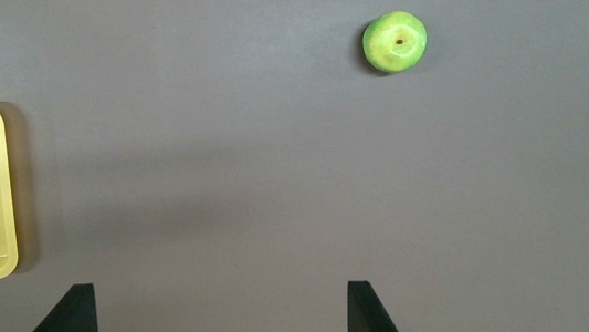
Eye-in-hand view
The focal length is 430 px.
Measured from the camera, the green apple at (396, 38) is 55.9 centimetres away.
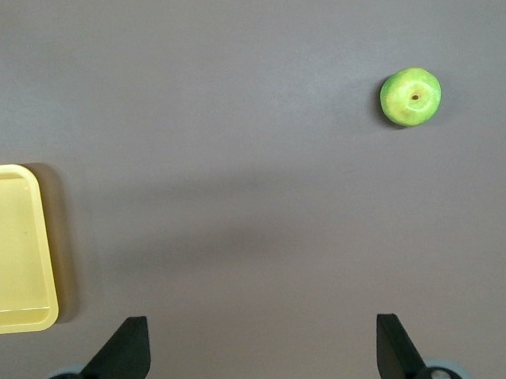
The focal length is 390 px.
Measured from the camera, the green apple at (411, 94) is 52.7 centimetres away.
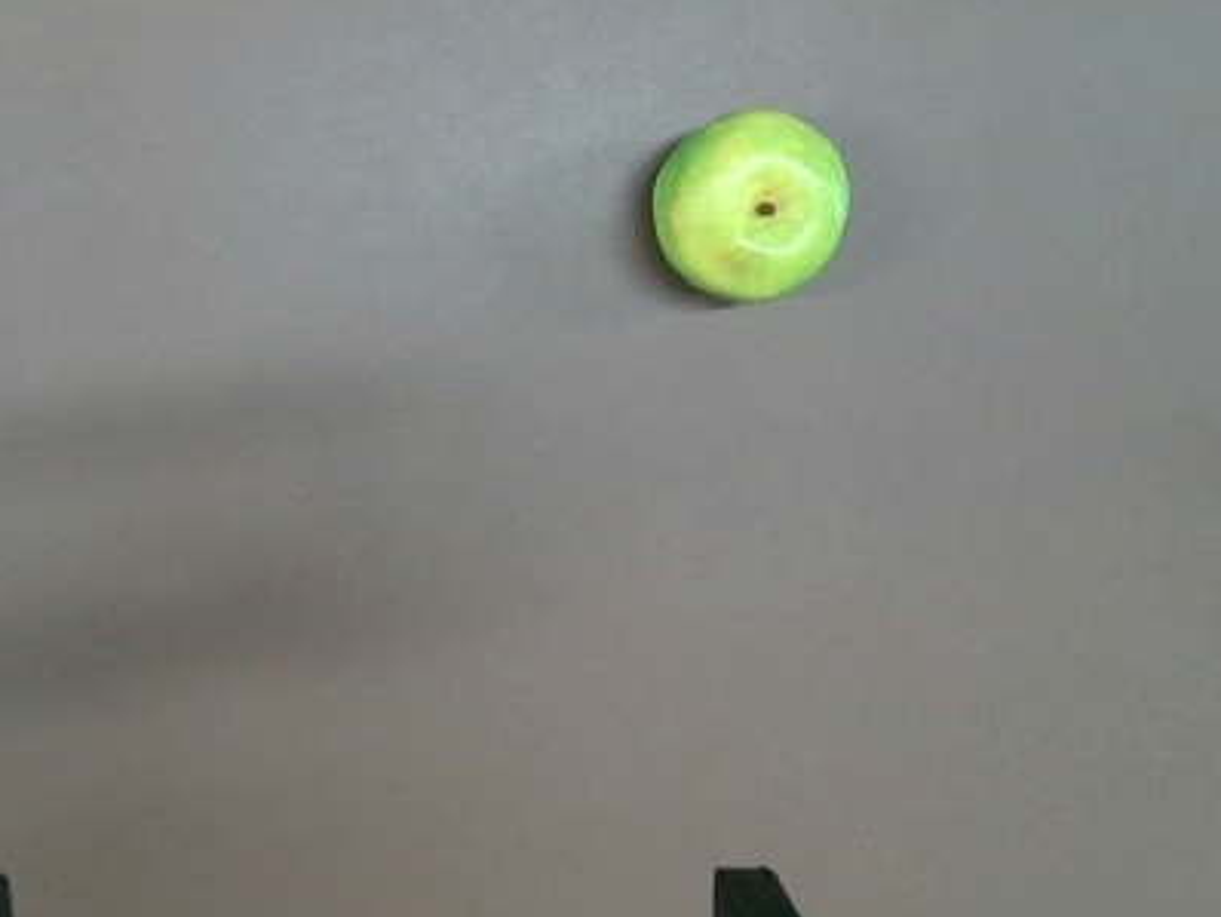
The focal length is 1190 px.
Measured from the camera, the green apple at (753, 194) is 49.3 centimetres away.
